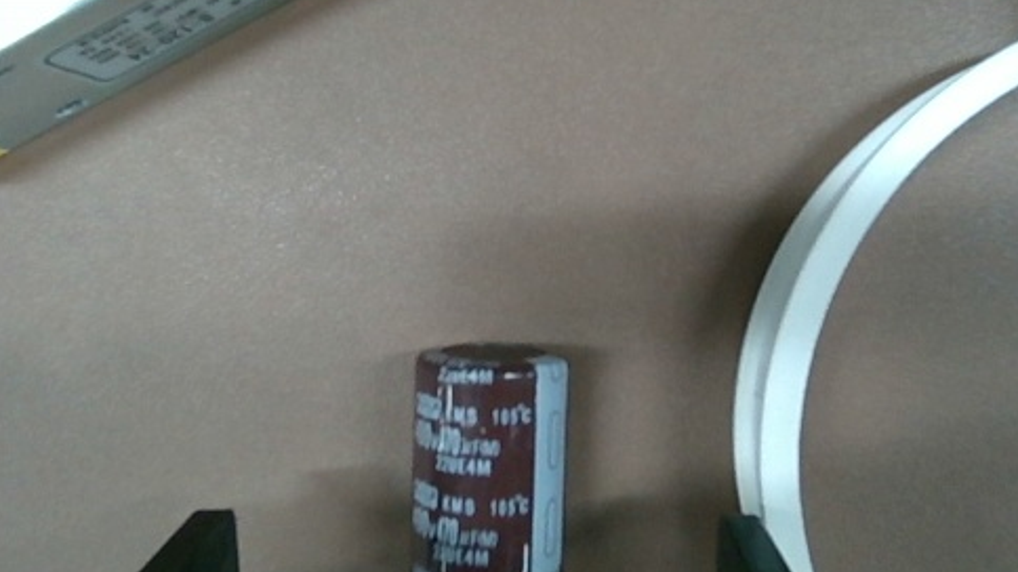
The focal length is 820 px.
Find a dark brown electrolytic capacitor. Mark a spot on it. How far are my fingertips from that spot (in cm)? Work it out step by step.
Where the fingertips would meet: pixel (477, 559), depth ≈ 16.4 cm
Dark brown electrolytic capacitor: pixel (486, 480), depth ≈ 14.6 cm
Forward = object depth - fingertip depth = 14.6 - 16.4 = -1.8 cm
Right of the fingertips ≈ 0.3 cm
Down from the fingertips ≈ -2.1 cm
Distance = sqrt(forward^2 + right^2 + down^2) = sqrt((-1.8)^2 + 0.3^2 + (-2.1)^2) = 2.8 cm
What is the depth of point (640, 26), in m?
0.170
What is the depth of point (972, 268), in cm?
16.7
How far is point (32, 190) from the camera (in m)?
0.178
